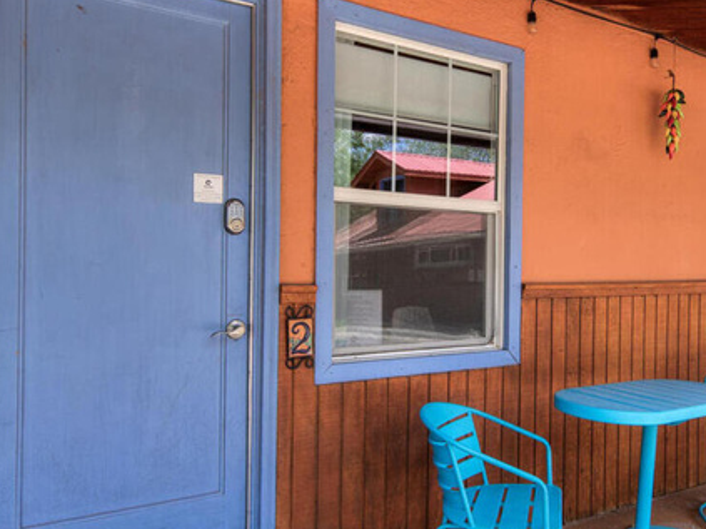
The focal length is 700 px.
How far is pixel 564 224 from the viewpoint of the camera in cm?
328

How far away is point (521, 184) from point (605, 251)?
664mm

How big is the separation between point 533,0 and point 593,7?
0.38m

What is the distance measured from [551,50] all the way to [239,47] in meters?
1.53

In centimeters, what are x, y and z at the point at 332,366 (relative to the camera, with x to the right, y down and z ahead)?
(-5, 39, 266)

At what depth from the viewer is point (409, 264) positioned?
296 cm

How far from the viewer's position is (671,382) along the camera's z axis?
3.16 metres

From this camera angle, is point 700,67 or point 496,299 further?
point 700,67

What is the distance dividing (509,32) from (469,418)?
1736 millimetres

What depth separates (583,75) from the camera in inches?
133

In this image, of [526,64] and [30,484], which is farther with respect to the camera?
[526,64]

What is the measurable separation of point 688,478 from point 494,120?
242 cm

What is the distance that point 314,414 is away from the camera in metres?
2.62

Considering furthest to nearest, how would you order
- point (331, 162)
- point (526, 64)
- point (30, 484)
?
point (526, 64), point (331, 162), point (30, 484)

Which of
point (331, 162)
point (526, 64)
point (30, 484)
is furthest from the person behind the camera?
point (526, 64)

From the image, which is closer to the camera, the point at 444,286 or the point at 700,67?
the point at 444,286

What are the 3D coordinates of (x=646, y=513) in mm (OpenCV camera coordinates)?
(1255, 1054, 2783)

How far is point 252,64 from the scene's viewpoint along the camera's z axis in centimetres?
258

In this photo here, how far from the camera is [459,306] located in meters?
3.09

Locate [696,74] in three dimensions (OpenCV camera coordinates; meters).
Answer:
(1.98, -1.08, 3.81)

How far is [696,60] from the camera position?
12.5 ft

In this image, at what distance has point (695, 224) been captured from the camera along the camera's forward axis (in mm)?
3807

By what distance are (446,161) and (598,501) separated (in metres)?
1.88
